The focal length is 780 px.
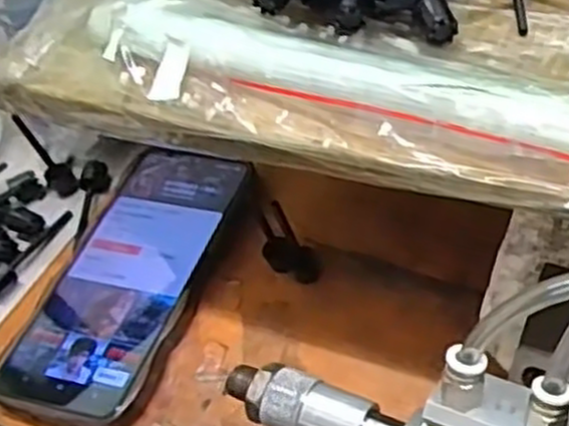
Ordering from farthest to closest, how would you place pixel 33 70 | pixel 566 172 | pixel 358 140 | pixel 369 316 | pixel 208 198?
pixel 208 198 > pixel 369 316 > pixel 33 70 > pixel 358 140 > pixel 566 172

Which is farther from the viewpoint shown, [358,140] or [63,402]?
[63,402]

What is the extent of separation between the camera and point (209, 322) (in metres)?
0.424

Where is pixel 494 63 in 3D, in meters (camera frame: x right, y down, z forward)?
(0.082, -0.059, 0.295)

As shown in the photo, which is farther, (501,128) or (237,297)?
(237,297)

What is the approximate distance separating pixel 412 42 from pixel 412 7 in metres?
0.014

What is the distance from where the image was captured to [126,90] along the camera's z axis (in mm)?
343

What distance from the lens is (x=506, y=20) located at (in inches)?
12.35

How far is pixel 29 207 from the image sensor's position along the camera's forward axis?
0.514m

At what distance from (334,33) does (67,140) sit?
24.6cm

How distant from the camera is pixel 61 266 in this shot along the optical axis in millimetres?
470

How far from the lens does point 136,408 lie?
0.405 metres

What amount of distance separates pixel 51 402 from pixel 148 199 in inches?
4.71

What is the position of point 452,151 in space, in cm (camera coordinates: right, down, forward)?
(6.0, -2.2, 27.3)

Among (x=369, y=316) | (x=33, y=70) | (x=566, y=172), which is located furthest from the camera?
(x=369, y=316)

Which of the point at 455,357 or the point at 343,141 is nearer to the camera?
the point at 455,357

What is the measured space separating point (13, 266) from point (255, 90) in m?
0.226

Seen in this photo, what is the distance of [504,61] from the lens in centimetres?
29.6

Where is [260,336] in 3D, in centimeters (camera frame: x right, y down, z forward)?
(-1.0, 6.3, 41.1)

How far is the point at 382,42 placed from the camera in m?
0.313

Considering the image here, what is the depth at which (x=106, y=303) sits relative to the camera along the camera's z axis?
0.436 m

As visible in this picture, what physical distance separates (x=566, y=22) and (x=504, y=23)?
0.026 m

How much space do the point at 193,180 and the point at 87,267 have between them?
0.073m
